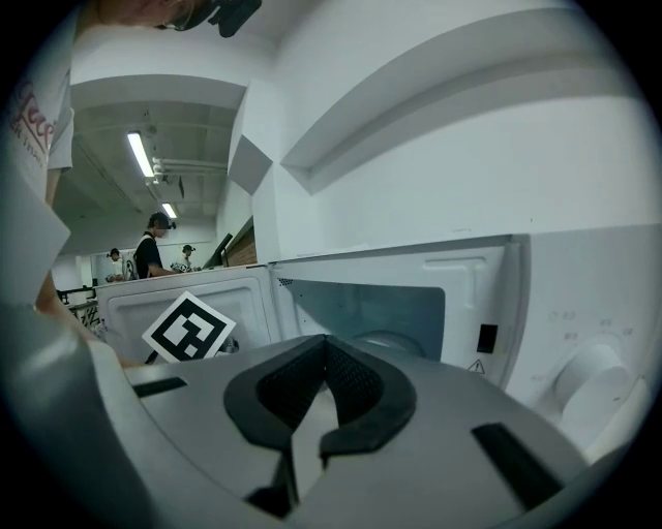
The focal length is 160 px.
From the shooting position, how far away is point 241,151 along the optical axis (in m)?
0.64

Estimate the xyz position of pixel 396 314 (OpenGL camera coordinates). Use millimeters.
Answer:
(182, -146, -394)

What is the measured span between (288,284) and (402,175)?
1.483ft

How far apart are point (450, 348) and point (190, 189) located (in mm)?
5102

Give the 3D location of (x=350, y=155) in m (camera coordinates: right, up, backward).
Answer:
(0.081, 0.422, -0.551)

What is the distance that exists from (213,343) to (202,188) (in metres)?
4.83

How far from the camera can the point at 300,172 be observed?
0.73m

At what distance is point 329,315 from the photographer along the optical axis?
421 millimetres

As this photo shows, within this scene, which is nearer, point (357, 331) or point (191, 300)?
point (191, 300)

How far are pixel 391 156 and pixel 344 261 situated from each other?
470 mm

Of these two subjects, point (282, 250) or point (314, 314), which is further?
point (282, 250)

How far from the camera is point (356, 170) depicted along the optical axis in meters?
0.54

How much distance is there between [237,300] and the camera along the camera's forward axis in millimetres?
269

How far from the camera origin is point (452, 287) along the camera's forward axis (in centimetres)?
9.1

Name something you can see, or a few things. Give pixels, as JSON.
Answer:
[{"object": "round knob", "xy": [590, 381]}]

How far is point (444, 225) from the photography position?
0.35 meters

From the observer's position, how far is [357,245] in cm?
58.6

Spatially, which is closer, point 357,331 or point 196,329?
point 196,329
